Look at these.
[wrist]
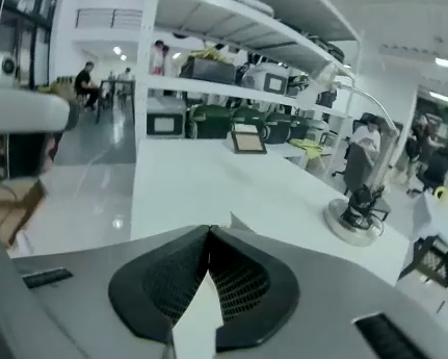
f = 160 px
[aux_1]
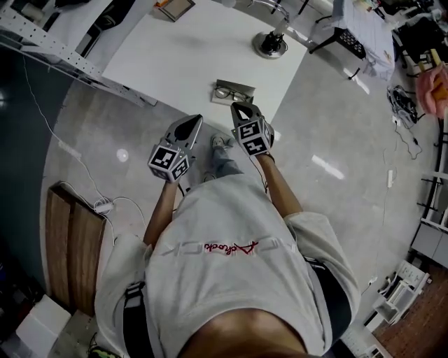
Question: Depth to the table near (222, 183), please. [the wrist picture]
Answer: 44.7 cm.

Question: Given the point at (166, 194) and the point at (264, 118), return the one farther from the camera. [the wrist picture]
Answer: The point at (264, 118).

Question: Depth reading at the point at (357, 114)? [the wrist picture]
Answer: 345.2 cm.

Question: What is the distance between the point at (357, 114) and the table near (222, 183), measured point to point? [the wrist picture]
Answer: 510.6 cm.

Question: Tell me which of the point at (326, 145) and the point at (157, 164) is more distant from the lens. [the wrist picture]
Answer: The point at (326, 145).

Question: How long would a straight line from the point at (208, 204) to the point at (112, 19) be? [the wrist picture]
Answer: 696.8 cm.

